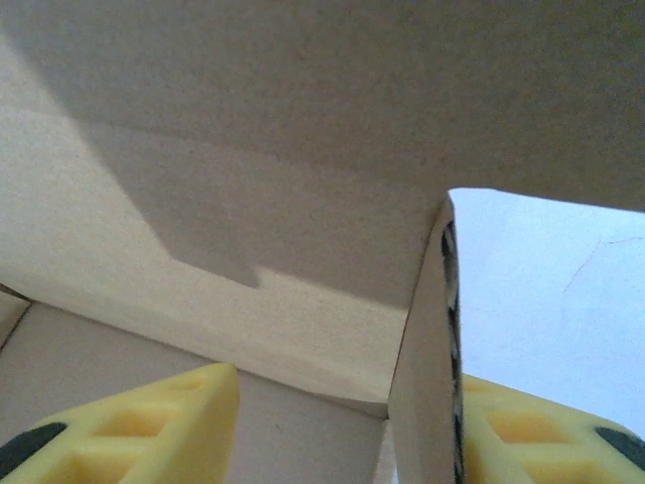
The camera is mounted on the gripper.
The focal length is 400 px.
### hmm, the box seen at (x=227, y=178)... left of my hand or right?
left

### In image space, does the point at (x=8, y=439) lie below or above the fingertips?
below

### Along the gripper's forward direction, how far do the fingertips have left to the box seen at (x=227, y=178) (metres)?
about 0.016 metres

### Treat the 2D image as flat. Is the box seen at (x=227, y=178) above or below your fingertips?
above

